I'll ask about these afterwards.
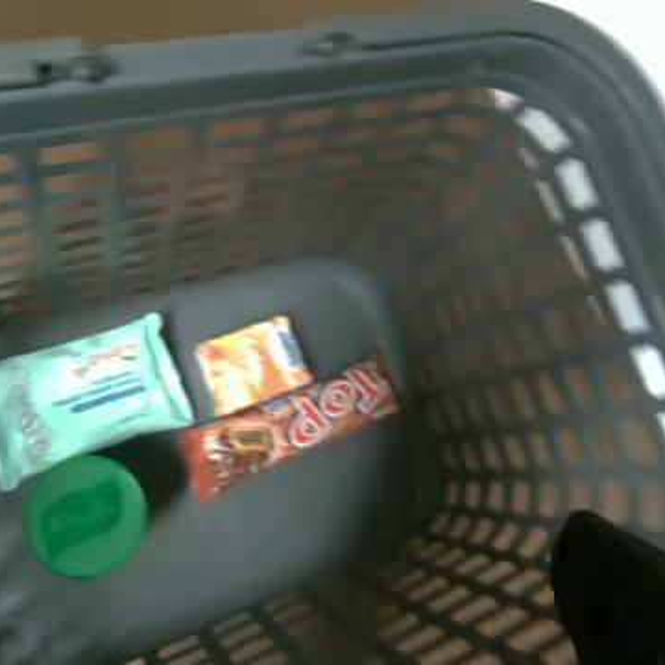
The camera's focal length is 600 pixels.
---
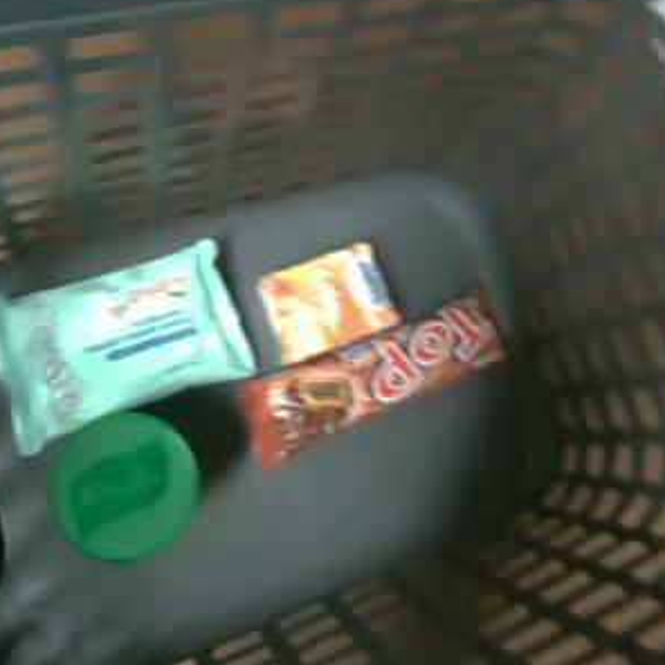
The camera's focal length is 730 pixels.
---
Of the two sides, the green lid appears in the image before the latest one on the left.
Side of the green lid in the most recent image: left.
